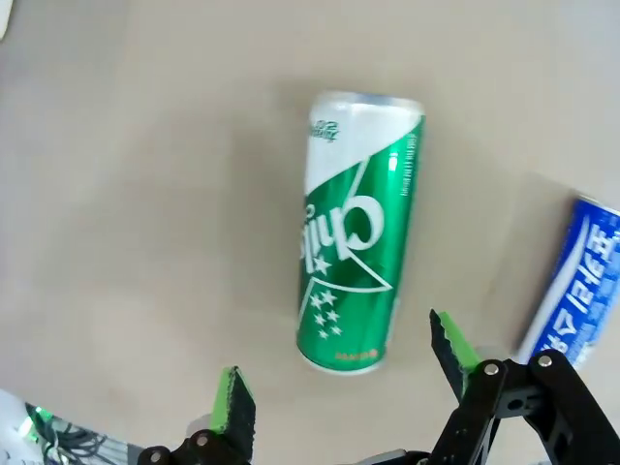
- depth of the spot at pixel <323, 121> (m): 0.136
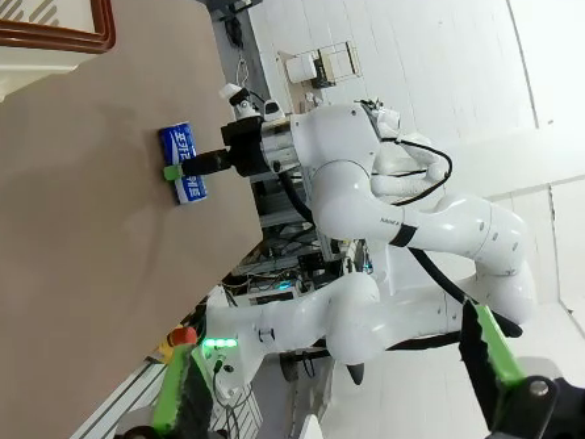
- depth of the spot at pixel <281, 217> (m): 2.763
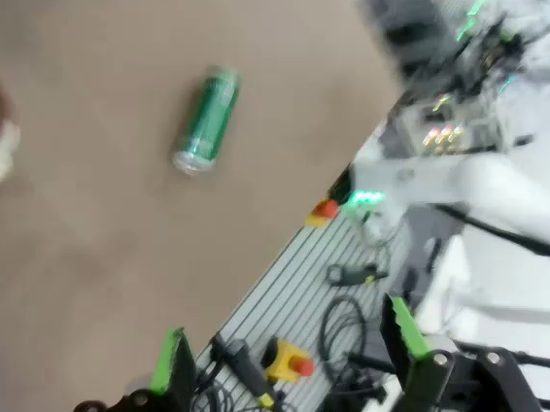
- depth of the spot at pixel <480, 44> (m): 1.949
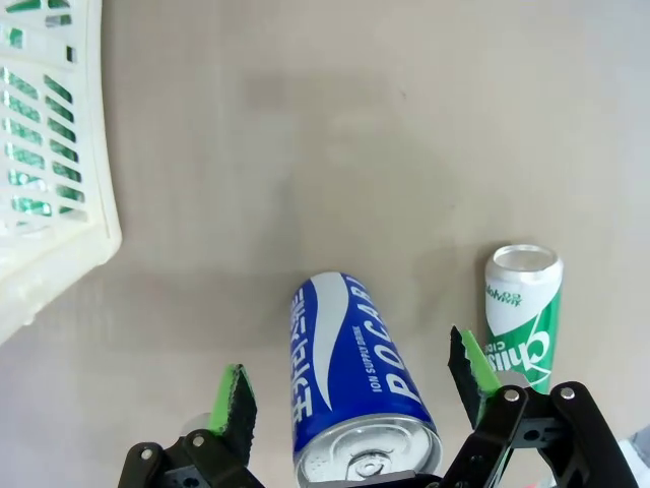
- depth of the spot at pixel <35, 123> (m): 0.127
